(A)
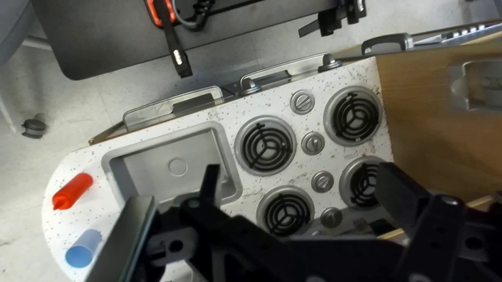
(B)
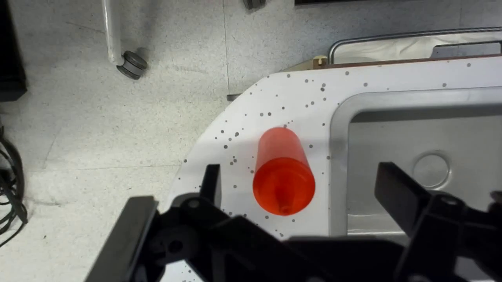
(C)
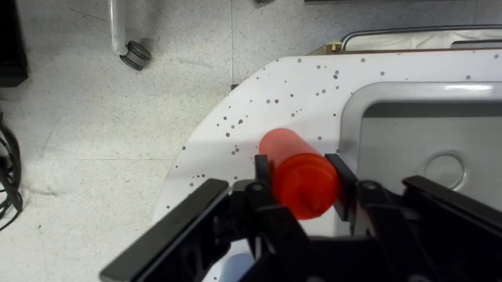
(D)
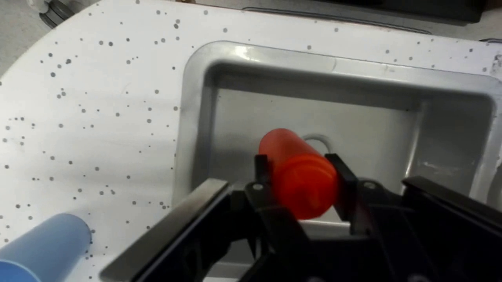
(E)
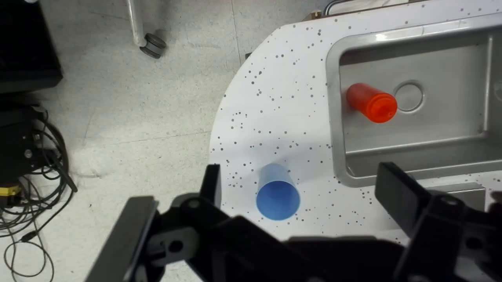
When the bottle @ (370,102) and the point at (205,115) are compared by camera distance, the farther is the point at (205,115).
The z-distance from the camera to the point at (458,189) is 34.7 cm.
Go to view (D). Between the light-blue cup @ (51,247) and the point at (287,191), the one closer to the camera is the point at (287,191).
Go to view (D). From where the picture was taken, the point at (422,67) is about 21.4 cm away.
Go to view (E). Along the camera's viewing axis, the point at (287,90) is 34.1 cm out.
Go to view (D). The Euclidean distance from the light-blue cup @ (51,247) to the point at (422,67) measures 28.1 cm.
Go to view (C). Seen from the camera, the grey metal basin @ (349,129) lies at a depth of 21.8 cm.
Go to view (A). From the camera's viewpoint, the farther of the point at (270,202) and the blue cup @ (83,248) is the point at (270,202).
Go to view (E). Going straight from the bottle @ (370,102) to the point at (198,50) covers 66.3 cm.
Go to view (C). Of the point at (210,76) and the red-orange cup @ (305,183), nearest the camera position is the red-orange cup @ (305,183).
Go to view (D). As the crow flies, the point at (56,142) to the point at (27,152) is 2.2 cm.
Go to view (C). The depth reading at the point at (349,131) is 21.8 cm.
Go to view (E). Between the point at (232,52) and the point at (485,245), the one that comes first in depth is the point at (485,245).
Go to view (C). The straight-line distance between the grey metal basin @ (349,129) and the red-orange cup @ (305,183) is 10.3 cm.
